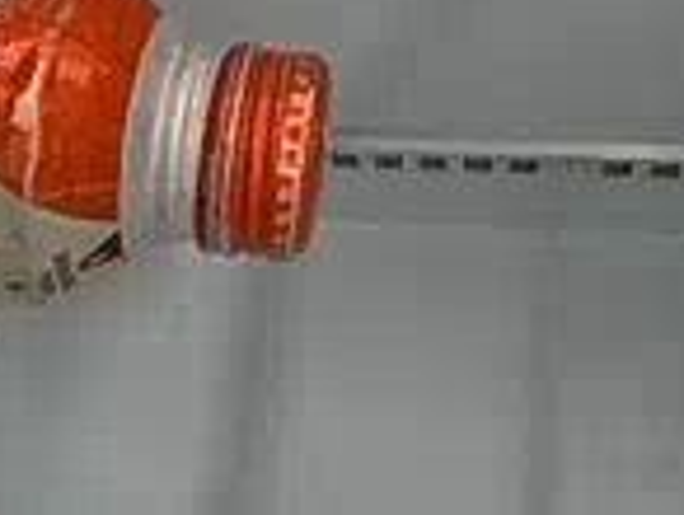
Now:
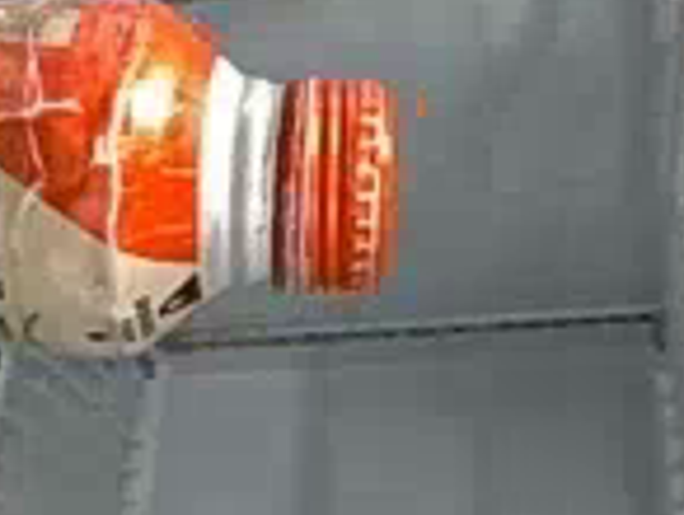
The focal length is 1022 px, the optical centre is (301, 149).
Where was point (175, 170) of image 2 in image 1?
moved
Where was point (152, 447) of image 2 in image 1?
out of view
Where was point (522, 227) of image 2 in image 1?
out of view
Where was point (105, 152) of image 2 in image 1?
moved
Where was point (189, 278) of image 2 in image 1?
moved
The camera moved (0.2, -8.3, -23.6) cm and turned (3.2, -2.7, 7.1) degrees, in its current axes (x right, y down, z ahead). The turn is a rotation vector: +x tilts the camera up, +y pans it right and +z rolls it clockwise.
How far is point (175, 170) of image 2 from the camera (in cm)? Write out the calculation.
In image 1: it moved, so can't triangulate
Estimated depth ≈ 13.8 cm
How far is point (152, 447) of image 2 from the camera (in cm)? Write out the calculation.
In image 1: out of view, so can't triangulate
Estimated depth ≈ 57.9 cm
